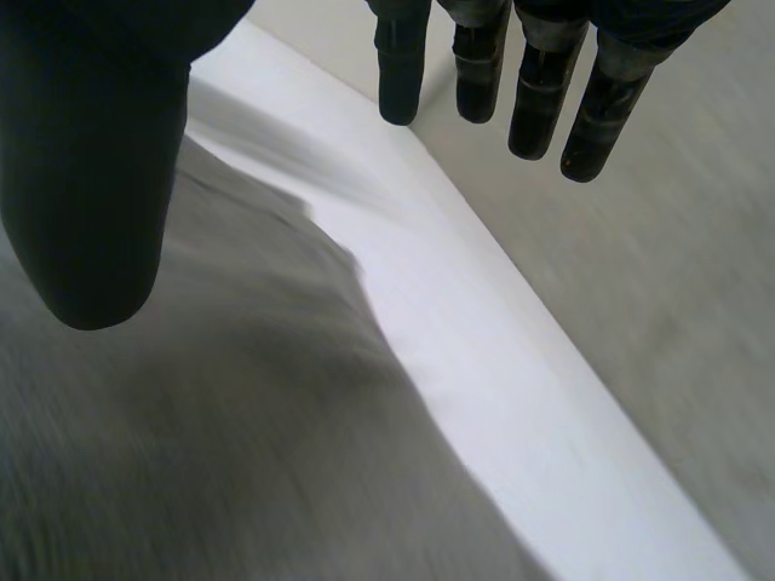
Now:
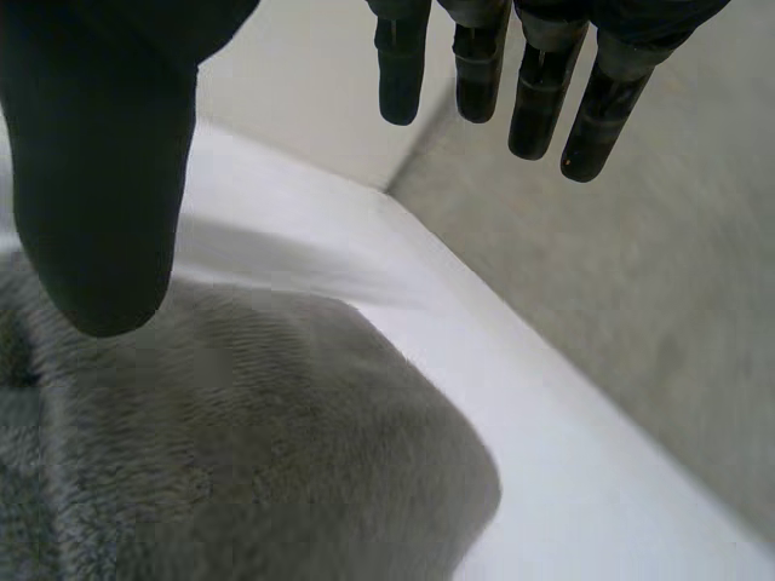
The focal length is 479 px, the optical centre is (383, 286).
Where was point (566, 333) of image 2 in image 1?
[561, 298]
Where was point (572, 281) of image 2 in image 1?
[579, 245]
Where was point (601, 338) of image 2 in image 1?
[597, 308]
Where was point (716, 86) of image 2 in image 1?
out of view
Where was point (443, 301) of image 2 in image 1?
[442, 238]
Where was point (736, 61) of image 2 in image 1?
out of view
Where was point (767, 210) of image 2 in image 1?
out of view
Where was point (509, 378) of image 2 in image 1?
[495, 327]
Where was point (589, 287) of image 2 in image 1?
[596, 254]
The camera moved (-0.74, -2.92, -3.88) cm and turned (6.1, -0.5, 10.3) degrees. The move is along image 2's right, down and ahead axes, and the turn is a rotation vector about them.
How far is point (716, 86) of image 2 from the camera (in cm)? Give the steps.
In image 1: out of view, so can't triangulate
Estimated depth: about 62.7 cm
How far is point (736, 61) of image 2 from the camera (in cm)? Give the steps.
In image 1: out of view, so can't triangulate
Estimated depth: about 61.5 cm
